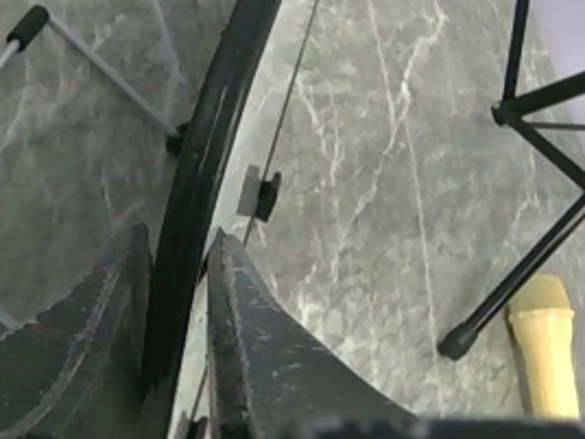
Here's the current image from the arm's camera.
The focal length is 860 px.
Input: please estimate depth for point (46, 424)
No need to be exact.
Output: 68mm.
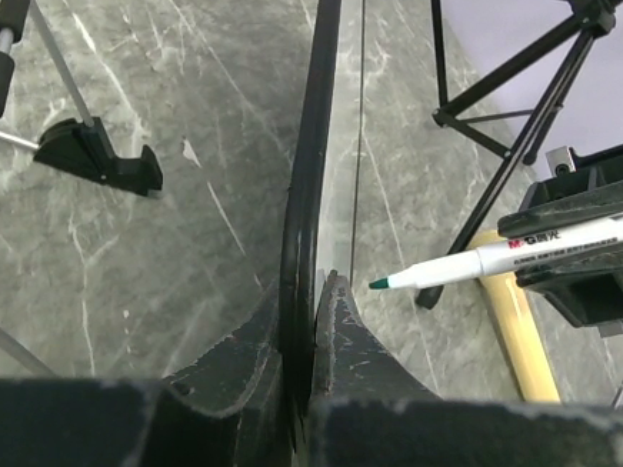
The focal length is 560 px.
Input: please estimate depth for point (27, 76)
No need to be exact.
Output: 352mm.
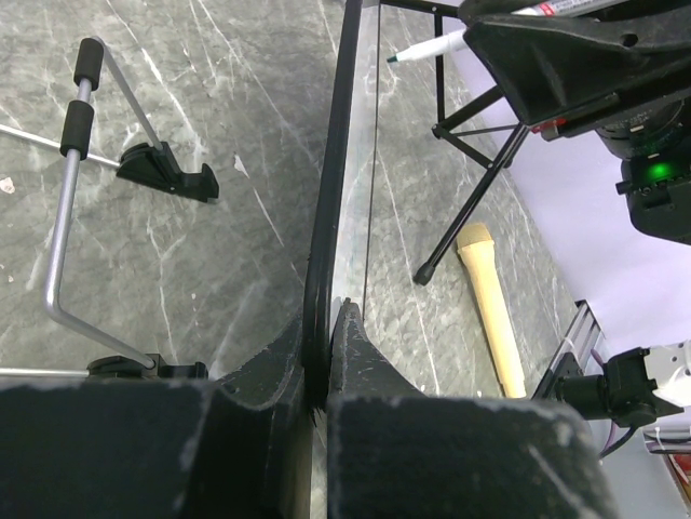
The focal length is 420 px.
Input: please estimate depth for point (631, 26)
No need to be exact.
Output: 207mm.
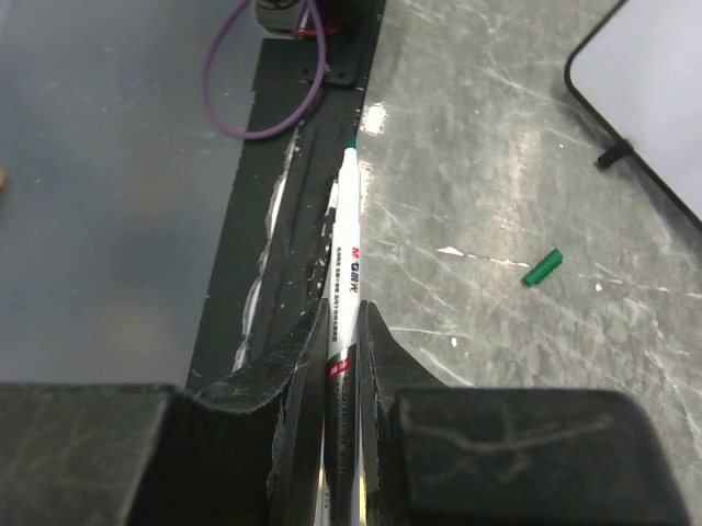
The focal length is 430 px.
Input: please estimate depth for point (260, 88)
No need to be exact.
Output: 474mm.
